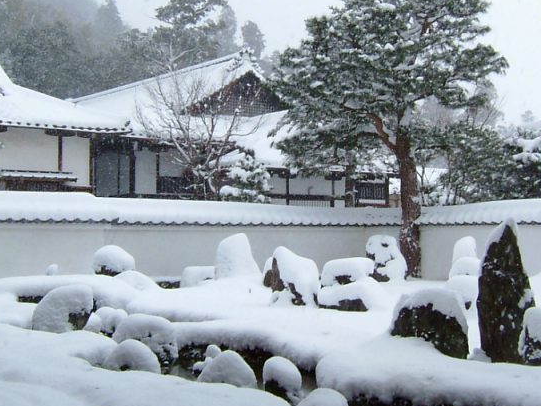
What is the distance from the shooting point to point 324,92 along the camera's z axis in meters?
15.3

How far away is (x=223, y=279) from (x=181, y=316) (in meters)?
4.15

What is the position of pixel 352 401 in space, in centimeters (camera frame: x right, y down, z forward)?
(65, 156, 569)

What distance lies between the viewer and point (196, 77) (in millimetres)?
21946

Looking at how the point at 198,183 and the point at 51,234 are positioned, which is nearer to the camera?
the point at 51,234

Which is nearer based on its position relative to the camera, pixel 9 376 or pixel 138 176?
pixel 9 376

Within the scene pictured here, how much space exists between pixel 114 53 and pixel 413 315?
99.9 feet

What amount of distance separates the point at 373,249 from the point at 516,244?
8.43 metres

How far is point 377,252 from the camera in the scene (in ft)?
49.8

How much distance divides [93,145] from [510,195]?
11.0 m

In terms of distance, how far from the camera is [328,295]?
414 inches

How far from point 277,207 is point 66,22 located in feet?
90.6

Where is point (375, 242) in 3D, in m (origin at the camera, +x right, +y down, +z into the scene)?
(2.22, 0.84, 15.23)

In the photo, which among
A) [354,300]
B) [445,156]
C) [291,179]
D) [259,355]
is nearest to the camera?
[259,355]

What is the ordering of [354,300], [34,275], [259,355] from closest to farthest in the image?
[259,355]
[354,300]
[34,275]

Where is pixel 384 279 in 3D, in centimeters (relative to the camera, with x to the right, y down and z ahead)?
(237, 159, 1496)

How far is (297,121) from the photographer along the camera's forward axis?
16.3 meters

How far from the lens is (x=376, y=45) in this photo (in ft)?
49.1

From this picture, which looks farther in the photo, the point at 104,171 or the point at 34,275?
the point at 104,171

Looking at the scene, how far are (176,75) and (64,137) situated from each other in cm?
425

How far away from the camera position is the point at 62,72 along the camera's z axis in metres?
33.2

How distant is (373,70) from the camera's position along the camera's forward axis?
14954 millimetres

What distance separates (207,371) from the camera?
6008mm
